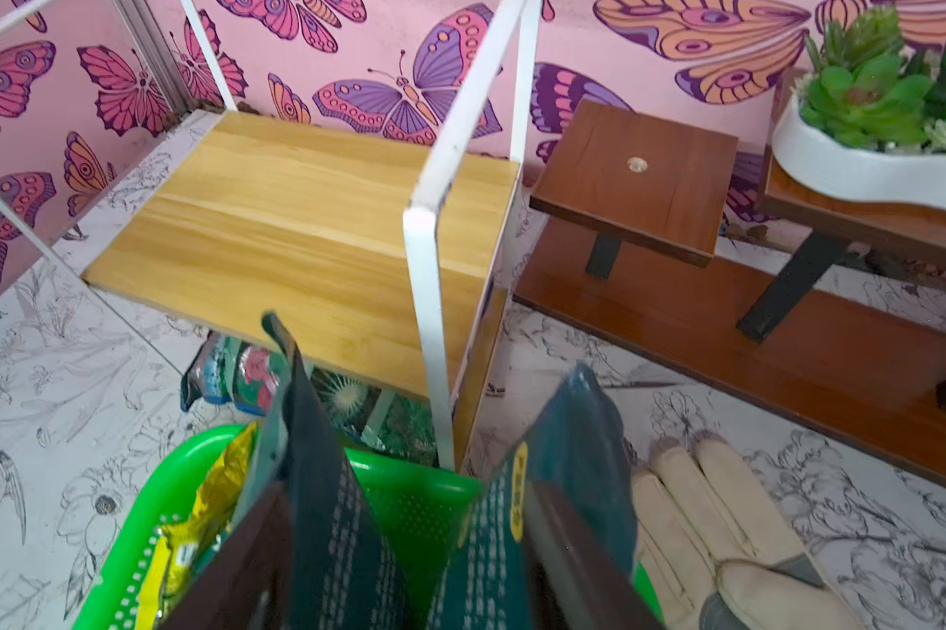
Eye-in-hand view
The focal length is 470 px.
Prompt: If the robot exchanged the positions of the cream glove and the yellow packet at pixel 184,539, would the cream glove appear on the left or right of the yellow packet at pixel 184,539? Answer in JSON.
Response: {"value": "left"}

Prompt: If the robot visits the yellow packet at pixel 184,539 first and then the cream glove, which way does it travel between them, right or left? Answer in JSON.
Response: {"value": "right"}

